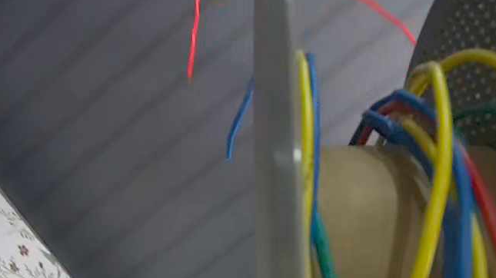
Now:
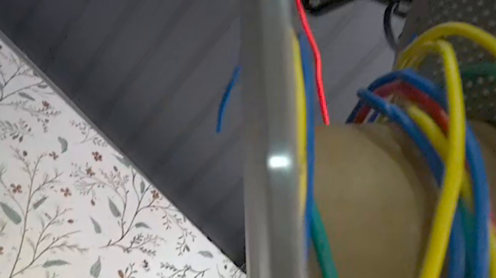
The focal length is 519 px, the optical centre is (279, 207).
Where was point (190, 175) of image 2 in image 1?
[116, 277]
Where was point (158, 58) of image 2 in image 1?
[102, 158]
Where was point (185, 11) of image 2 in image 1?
[139, 119]
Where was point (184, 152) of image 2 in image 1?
[114, 253]
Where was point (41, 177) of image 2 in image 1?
out of view
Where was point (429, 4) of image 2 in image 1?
moved
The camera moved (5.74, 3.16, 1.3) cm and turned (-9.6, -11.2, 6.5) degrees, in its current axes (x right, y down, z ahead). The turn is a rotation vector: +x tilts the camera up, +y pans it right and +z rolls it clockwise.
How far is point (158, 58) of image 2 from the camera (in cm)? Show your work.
Same point in image 1: (102, 158)
Lens distortion: small, but non-square pixels can throw off triangulation
Depth by eye ~ 77.0 cm
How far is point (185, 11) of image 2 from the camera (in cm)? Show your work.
Same point in image 1: (139, 119)
Lens distortion: small, but non-square pixels can throw off triangulation
Depth by eye ~ 73.1 cm
